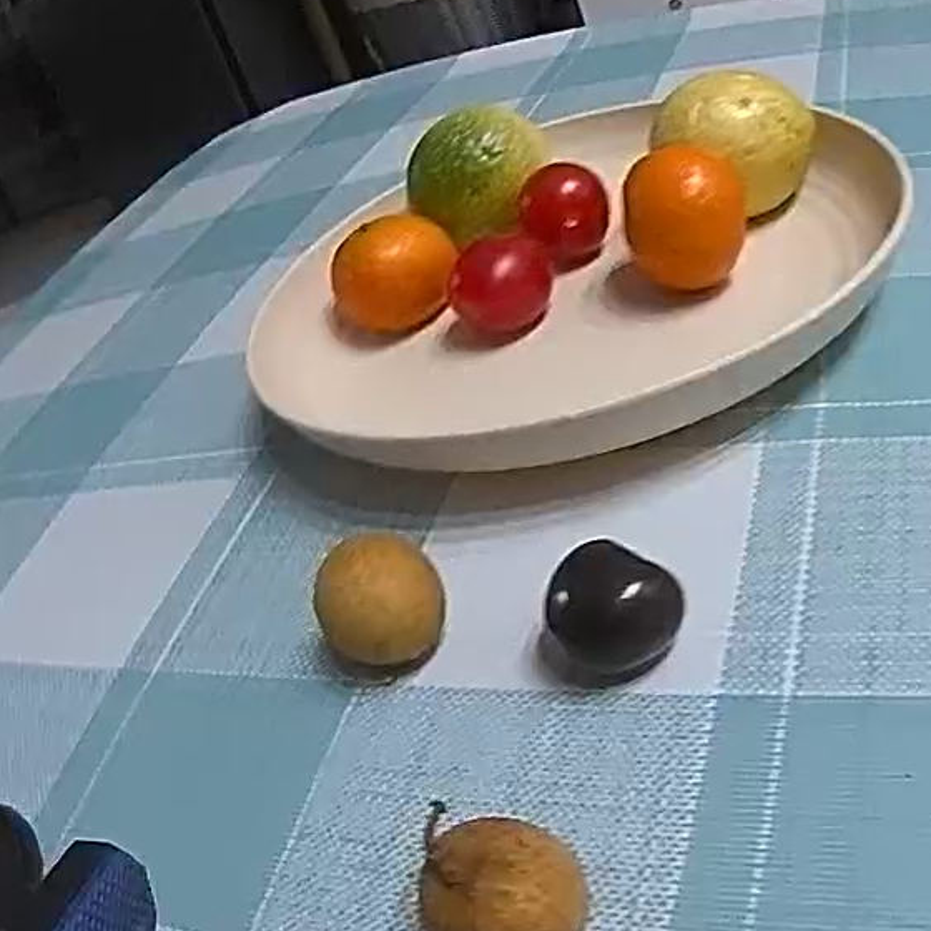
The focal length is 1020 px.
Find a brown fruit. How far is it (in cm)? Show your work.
Pixel: (502, 896)
Opposite edges: (419, 884), (586, 921)
Apparent size = sqrt((586 - 419)**2 + (921 - 884)**2) = 171 px
True size ~ 2.7 cm
Distance from the camera = focal length * true size / apparent size = 1020 * 2.7 / 171 = 16.1 cm
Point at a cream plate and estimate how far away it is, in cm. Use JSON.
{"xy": [346, 394], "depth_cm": 30.4}
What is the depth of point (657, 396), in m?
0.222
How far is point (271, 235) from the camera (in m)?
0.463
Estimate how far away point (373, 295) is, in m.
0.315
